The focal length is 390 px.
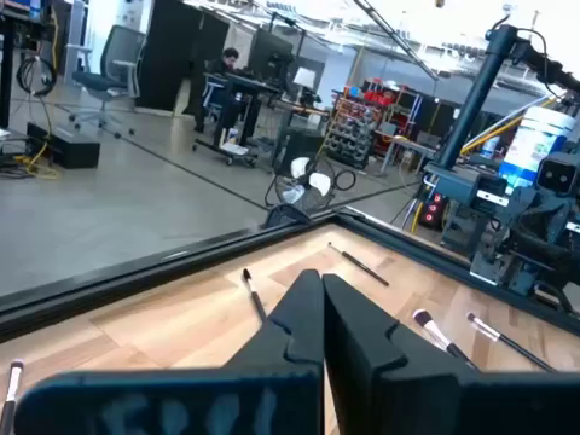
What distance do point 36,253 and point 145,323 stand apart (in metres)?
1.46

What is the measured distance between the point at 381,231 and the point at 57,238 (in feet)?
4.92

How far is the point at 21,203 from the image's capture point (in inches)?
68.61

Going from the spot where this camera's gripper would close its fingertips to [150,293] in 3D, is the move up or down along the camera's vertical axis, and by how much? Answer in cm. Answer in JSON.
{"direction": "down", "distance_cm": 4.4}

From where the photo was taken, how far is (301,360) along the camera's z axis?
61 mm

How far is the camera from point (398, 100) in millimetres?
3574

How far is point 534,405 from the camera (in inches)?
1.45

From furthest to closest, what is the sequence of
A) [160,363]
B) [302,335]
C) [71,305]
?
[71,305] → [160,363] → [302,335]

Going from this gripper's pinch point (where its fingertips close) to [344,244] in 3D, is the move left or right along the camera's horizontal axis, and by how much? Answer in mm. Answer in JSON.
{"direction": "right", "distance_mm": 63}

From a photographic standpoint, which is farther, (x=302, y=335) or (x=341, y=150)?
(x=341, y=150)

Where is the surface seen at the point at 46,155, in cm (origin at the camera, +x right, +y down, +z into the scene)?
(-141.0, -36.0, 225.0)

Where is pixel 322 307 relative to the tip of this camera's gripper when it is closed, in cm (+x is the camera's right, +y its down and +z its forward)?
(-0.3, -0.1, -2.8)

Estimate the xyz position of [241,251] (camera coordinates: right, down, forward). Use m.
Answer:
(-0.054, 0.038, 0.433)

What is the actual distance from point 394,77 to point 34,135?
3.07 metres

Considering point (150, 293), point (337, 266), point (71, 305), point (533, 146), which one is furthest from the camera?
point (533, 146)

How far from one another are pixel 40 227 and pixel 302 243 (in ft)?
5.12

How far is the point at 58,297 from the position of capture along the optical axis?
293mm

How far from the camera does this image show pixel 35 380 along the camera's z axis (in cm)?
23.2

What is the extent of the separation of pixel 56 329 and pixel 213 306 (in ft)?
0.39

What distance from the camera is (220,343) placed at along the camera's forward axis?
0.30m

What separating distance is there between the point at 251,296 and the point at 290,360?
30.8 centimetres

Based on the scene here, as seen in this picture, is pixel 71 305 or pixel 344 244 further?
pixel 344 244

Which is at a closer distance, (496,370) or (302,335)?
(302,335)

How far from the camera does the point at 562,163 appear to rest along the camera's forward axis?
434 mm

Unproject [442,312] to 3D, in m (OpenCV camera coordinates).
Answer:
(0.172, 0.107, 0.438)

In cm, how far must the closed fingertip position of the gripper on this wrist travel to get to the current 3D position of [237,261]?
30.8

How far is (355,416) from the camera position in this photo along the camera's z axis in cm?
7.2
